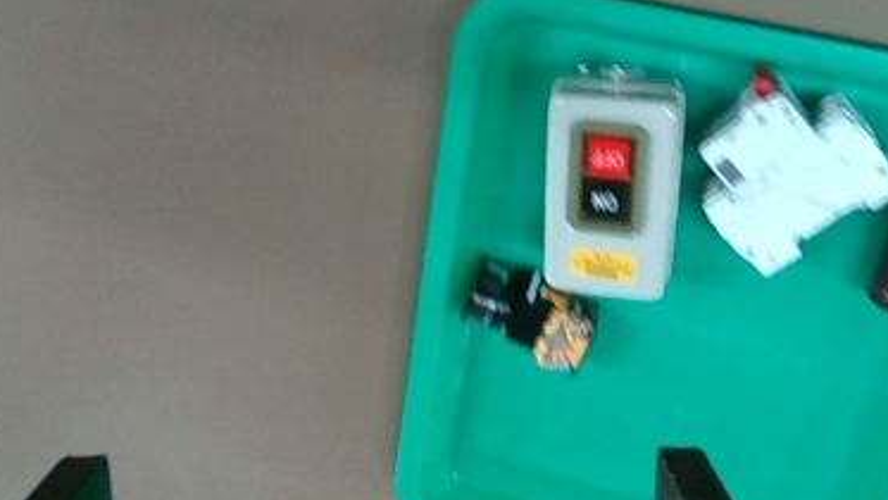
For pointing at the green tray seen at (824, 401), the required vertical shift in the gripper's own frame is down.
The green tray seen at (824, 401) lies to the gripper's right.
